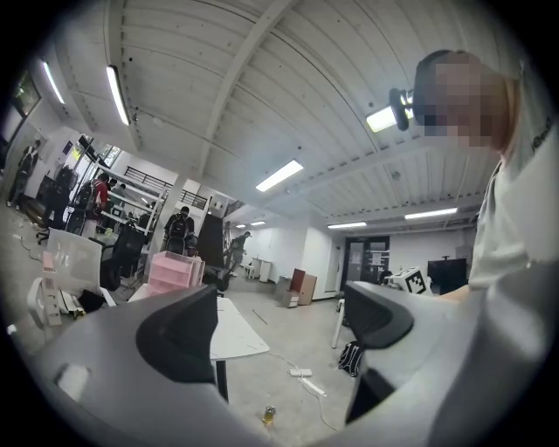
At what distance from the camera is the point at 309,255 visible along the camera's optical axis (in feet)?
12.926

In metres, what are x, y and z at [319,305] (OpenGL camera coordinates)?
(1.171, -2.585, -3.616)

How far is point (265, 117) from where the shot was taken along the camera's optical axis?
1.506 metres

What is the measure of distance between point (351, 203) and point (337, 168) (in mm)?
1389

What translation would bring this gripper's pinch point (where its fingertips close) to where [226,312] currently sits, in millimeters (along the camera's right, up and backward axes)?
(-381, -570, -649)

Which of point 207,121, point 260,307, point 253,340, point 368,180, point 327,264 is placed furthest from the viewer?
point 327,264

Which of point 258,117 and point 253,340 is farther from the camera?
point 258,117

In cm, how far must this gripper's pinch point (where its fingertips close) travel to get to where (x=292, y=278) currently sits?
396.5

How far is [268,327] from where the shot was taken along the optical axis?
1878 millimetres

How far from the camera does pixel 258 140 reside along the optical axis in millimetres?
1928

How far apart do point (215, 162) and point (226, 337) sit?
318.2cm

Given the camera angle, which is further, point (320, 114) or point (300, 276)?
point (300, 276)

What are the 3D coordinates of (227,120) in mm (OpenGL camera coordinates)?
(-806, 1517, -1617)

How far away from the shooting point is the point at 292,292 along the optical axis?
3.115 m

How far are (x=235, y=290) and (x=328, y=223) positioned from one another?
143.12 inches

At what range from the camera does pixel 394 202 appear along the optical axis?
8.360 ft

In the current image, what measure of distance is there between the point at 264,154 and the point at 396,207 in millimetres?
3340

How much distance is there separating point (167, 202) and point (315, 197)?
3683mm

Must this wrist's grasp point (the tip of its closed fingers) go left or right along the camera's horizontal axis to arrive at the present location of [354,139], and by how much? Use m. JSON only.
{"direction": "right", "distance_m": 0.991}

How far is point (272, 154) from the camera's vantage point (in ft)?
7.133

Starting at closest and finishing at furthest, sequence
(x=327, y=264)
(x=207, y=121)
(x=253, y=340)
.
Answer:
(x=253, y=340), (x=207, y=121), (x=327, y=264)

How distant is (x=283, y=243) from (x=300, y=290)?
1.730m

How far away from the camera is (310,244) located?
3999mm

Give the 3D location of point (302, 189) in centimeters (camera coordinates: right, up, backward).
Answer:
(45.6, 68.7, -276.8)

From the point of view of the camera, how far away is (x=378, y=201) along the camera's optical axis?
2.693 m

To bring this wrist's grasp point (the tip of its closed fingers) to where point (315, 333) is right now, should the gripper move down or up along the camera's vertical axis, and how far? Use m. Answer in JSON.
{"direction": "down", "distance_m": 1.944}

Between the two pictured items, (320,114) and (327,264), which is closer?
(320,114)
